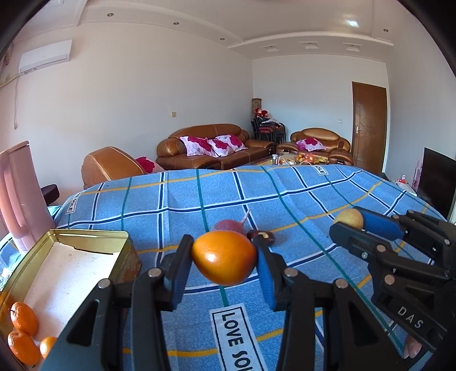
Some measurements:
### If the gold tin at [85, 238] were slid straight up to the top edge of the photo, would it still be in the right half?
no

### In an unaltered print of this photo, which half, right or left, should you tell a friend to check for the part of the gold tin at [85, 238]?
left

